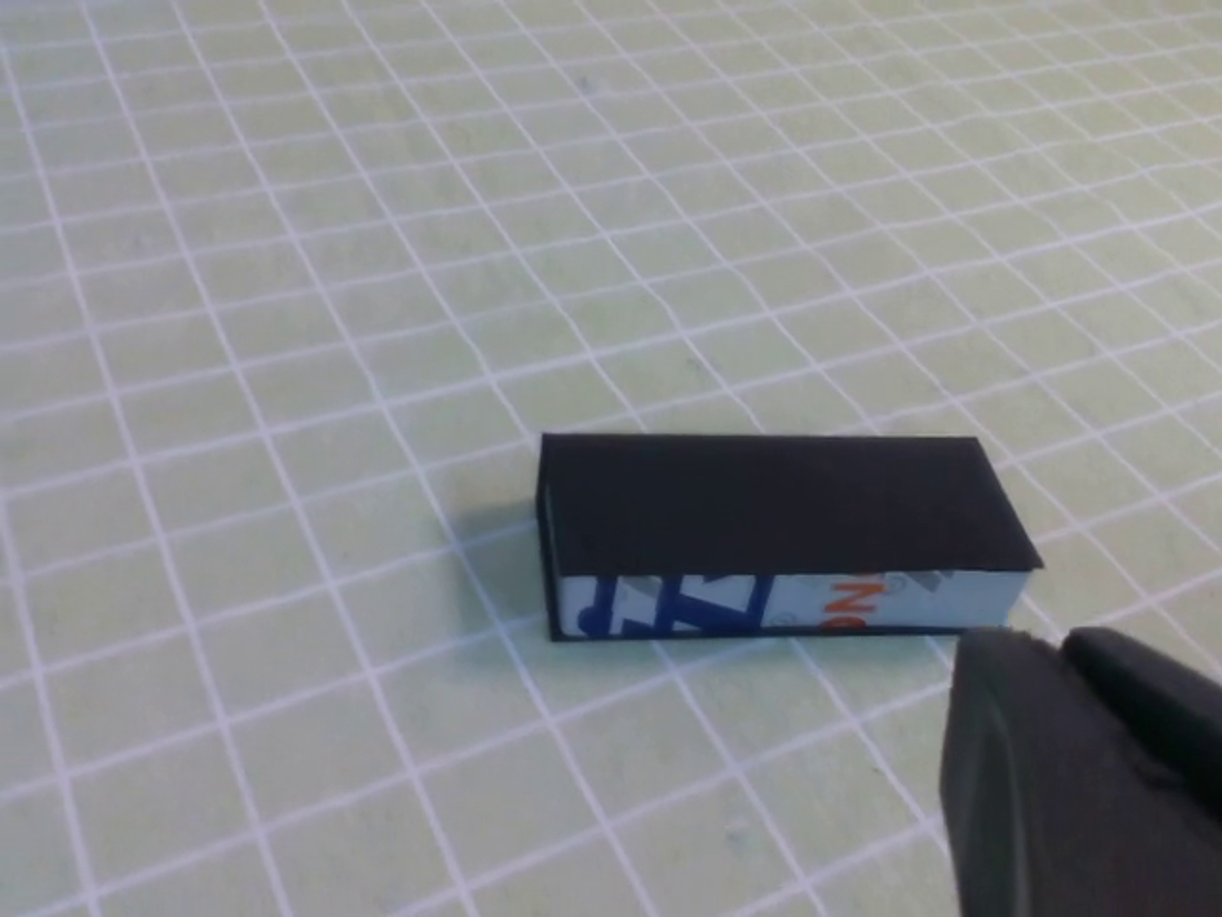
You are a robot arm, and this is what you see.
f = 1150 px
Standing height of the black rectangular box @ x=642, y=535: 41 mm.
